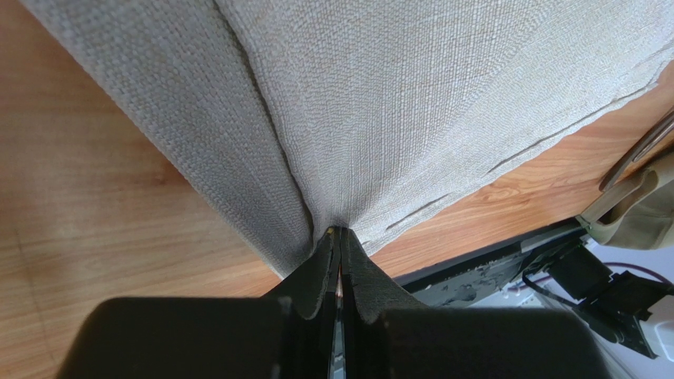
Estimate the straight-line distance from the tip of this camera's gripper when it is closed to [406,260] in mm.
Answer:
100

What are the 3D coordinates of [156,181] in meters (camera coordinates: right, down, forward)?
(-0.050, -0.003, 0.092)

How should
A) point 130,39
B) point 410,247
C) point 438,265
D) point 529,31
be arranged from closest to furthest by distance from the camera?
point 130,39 → point 529,31 → point 410,247 → point 438,265

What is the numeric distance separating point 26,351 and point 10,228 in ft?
0.204

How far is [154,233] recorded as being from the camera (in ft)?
0.346

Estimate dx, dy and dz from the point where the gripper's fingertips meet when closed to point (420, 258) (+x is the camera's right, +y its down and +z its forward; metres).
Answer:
(0.058, 0.028, 0.097)

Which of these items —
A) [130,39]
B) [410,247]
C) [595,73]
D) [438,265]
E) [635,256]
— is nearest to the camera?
[130,39]

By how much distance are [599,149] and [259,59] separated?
29.6 centimetres

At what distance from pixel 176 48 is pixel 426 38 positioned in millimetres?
69

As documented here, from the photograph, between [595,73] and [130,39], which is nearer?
[130,39]

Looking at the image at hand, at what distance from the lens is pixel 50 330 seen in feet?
0.372

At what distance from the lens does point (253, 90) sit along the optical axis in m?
0.085

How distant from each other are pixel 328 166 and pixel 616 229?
529mm

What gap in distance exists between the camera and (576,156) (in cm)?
25.5

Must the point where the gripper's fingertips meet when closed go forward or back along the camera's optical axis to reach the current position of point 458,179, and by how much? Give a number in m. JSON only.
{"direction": "forward", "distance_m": 0.026}

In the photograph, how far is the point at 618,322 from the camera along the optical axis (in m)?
0.401

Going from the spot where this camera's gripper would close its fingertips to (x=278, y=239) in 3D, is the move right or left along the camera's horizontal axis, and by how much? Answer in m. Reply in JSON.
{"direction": "left", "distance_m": 0.024}

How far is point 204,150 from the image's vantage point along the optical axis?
0.089 m

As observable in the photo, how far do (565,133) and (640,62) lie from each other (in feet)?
0.159

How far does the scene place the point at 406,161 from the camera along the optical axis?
14.0cm

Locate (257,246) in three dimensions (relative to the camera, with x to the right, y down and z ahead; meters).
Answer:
(-0.031, 0.020, 0.127)

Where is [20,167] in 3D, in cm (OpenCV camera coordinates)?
(-6.9, -0.6, 7.3)

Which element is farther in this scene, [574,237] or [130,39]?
[574,237]

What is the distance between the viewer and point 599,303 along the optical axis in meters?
0.422

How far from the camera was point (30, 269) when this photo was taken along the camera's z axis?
9.3 centimetres

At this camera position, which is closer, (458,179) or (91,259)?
(91,259)

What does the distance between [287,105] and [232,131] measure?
16 millimetres
